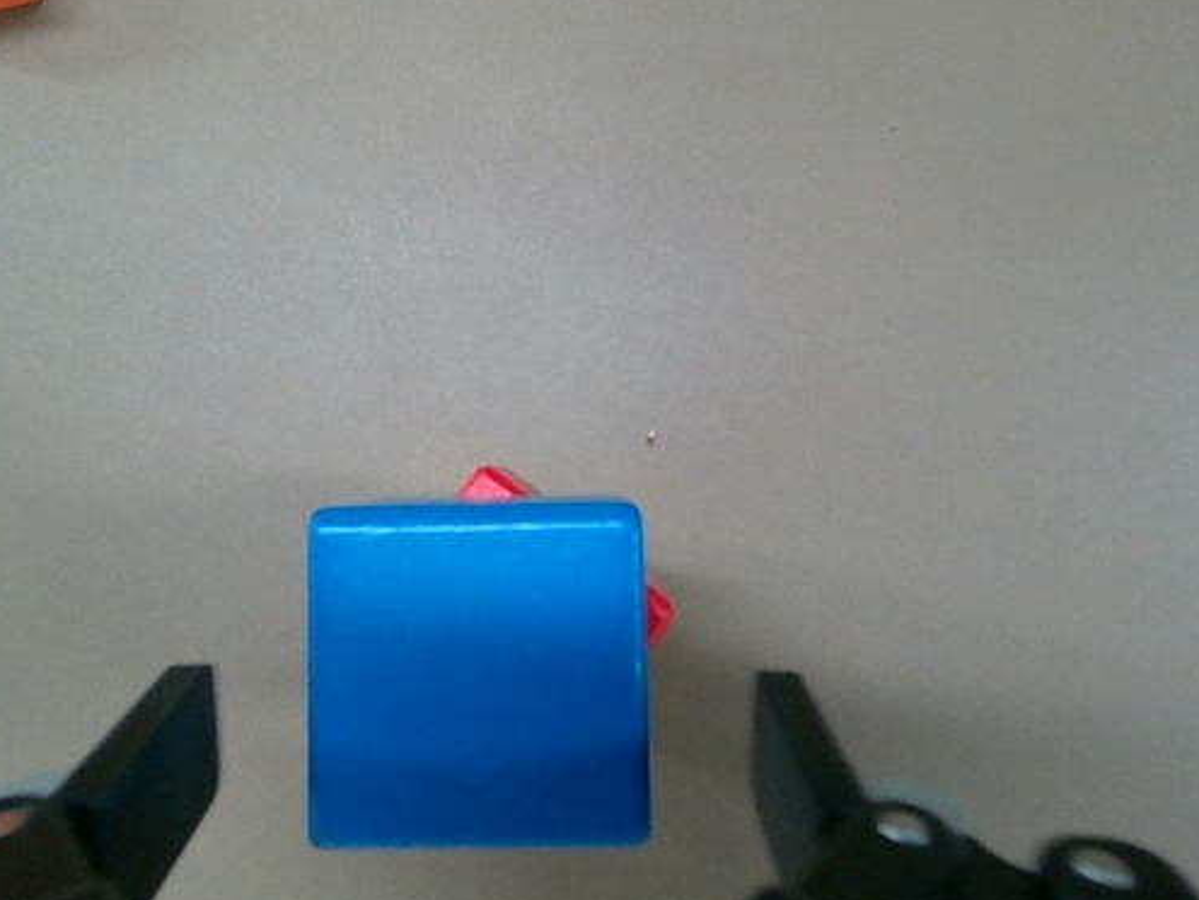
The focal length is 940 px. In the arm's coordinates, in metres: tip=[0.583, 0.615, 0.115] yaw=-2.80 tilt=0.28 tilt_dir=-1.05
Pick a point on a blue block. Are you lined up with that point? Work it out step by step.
Blue block: at (475, 671)
Where the gripper would land: (495, 697)
Offset right in the picture ≈ 0.001 m
Offset up in the picture ≈ 0.010 m
Picture right, in the arm's axes = (cos(yaw), sin(yaw)) = (cos(-2.80), sin(-2.80)) = (-0.942, -0.335)
Picture up, in the arm's axes = (-sin(yaw), cos(yaw)) = (0.335, -0.942)
Move = offset right * picture right + offset up * picture up = 0.001 * (-0.942, -0.335) + 0.010 * (0.335, -0.942) = (0.002, -0.010) m
New position = tip + move = (0.583, 0.615) + (0.002, -0.010) = (0.585, 0.605) m
Distance to move = sqrt(0.002^2 + (-0.010)^2) = 0.010 m
Lined up (within 0.02 m)? 0.010 < 0.02, so yes
